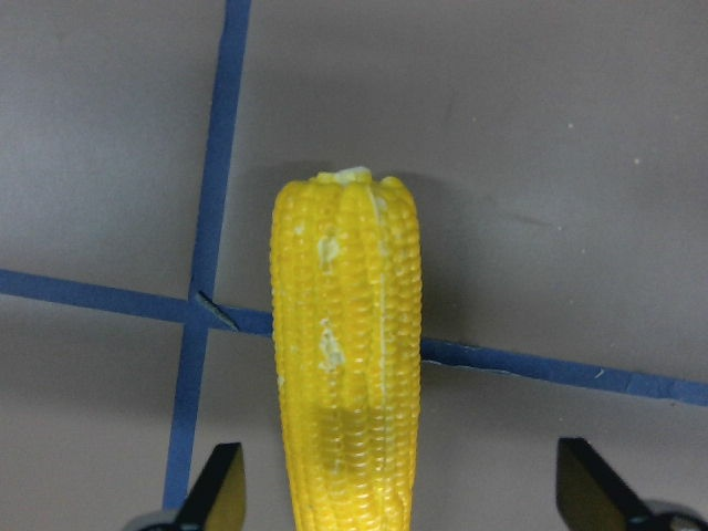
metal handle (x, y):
Not visible
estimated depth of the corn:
17 cm
